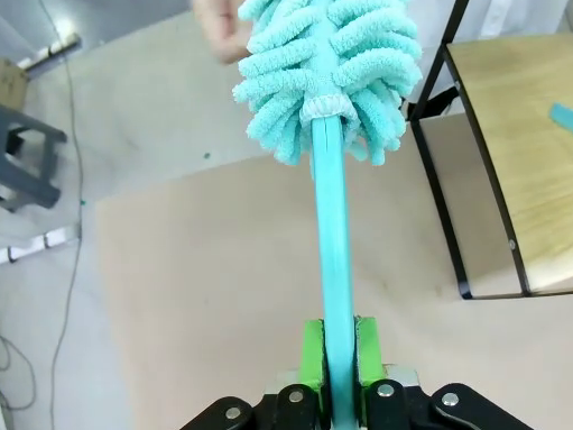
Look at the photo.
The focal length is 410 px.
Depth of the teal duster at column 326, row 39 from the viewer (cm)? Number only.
12.2
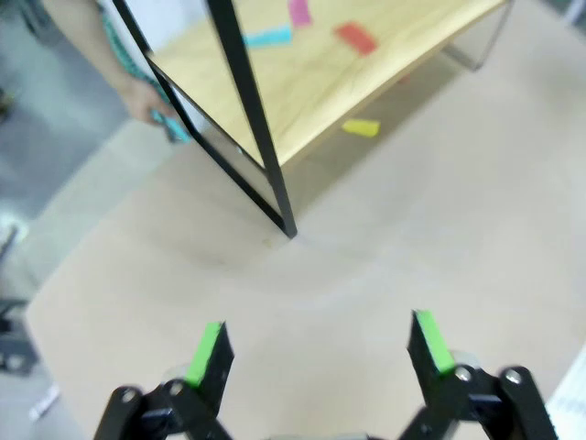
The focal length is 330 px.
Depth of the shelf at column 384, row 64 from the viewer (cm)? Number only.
25.4
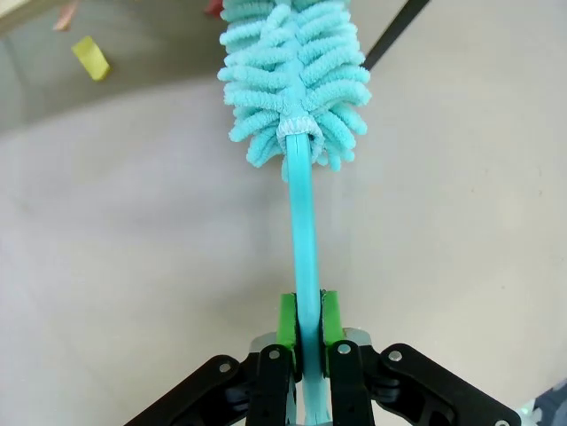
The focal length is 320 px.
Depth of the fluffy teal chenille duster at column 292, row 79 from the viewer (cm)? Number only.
12.2
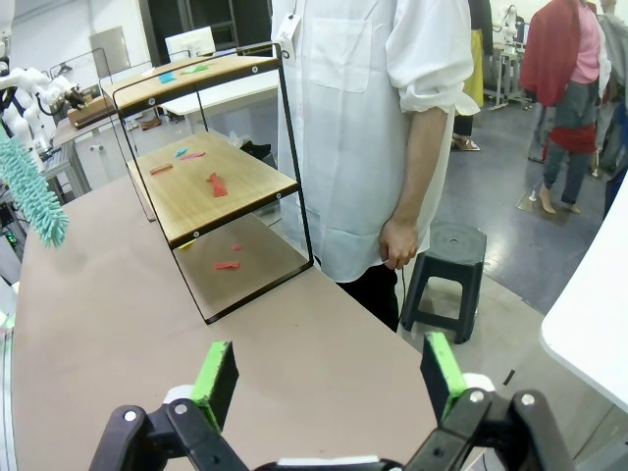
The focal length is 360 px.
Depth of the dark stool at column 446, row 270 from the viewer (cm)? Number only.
128.9
